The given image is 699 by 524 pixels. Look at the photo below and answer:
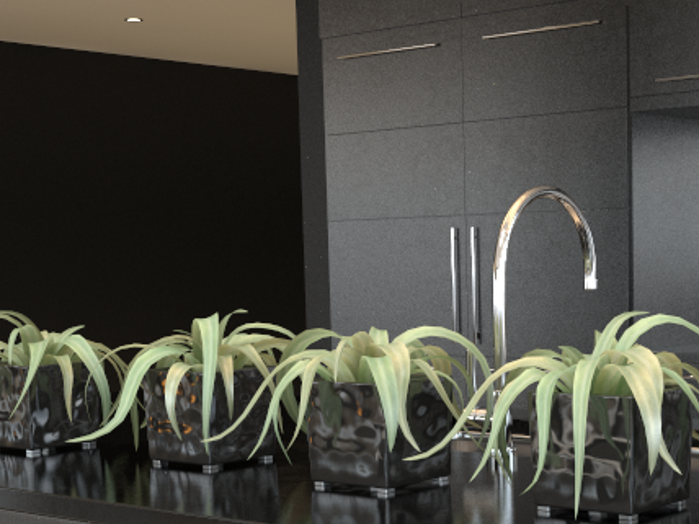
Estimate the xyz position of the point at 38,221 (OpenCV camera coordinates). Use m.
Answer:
(-1.94, -0.24, 9.22)

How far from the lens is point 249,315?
34.5 ft

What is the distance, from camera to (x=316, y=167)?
594 cm

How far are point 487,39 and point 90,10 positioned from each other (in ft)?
11.1

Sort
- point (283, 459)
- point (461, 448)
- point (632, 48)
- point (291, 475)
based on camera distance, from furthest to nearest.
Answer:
1. point (632, 48)
2. point (461, 448)
3. point (283, 459)
4. point (291, 475)

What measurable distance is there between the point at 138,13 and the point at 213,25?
57cm

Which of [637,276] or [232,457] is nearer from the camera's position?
[232,457]

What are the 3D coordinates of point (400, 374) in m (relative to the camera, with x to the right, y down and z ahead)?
(0.07, 0.15, 1.89)

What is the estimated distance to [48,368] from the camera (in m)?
2.45

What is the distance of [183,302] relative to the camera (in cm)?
1007

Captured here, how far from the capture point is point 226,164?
10.4 m

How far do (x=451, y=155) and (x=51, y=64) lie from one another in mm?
4559

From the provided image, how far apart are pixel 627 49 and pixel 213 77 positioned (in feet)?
18.8

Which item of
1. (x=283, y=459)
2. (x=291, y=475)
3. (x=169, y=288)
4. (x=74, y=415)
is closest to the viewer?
(x=291, y=475)

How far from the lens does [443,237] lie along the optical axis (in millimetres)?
5484

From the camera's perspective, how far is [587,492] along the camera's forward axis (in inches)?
66.4

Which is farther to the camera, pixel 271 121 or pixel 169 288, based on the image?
pixel 271 121

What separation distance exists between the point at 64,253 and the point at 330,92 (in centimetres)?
395

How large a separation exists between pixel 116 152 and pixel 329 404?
26.0 feet

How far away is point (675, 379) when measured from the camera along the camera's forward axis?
1.66 meters

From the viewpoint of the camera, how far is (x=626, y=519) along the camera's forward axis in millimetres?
1656

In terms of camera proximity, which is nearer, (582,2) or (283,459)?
(283,459)

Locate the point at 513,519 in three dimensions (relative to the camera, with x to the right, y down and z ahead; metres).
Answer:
(0.19, 0.31, 1.68)
